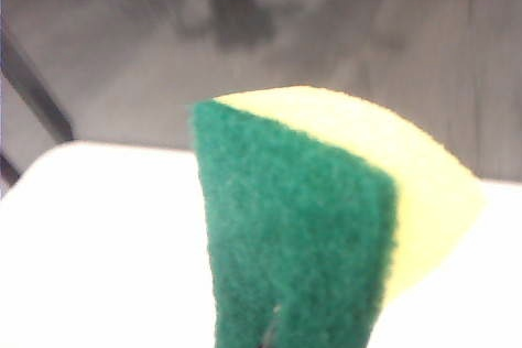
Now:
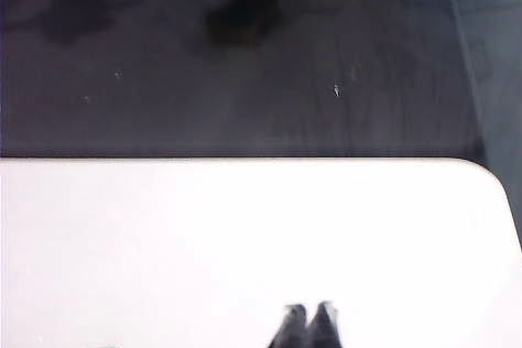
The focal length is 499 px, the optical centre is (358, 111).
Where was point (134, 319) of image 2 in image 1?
hidden
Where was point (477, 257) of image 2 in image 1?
out of view
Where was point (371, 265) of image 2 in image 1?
[494, 301]
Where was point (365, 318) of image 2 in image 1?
out of view
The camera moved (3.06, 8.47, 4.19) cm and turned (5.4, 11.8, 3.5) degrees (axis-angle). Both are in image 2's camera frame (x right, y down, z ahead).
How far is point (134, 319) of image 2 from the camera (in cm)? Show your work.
Match in image 1: hidden, so can't triangulate
Estimated depth ~ 39.2 cm
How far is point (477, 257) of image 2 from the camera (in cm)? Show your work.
Match in image 1: out of view, so can't triangulate
Estimated depth ~ 42.7 cm
